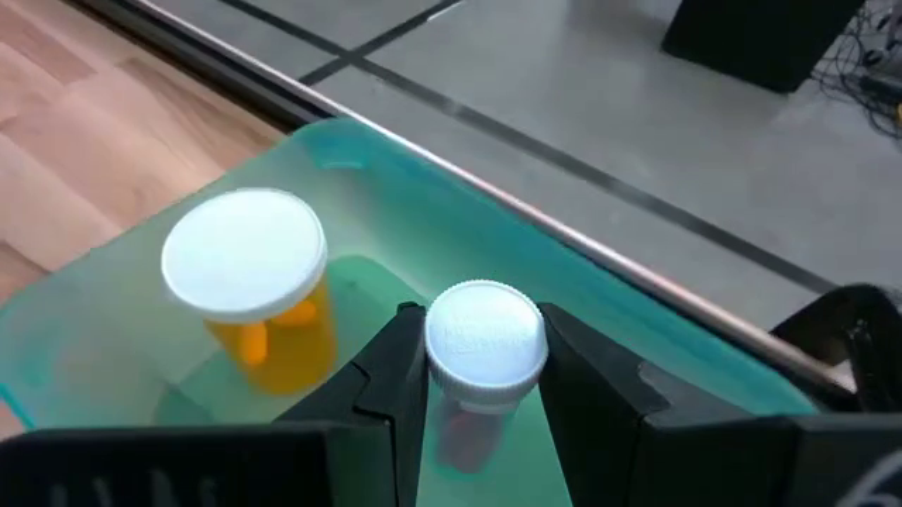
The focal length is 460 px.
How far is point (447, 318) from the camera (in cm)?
9.3
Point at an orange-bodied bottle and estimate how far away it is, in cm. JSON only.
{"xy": [245, 244], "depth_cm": 12.9}
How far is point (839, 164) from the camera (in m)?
1.677
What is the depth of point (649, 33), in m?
2.189
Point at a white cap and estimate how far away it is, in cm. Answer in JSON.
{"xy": [484, 330], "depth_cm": 9.2}
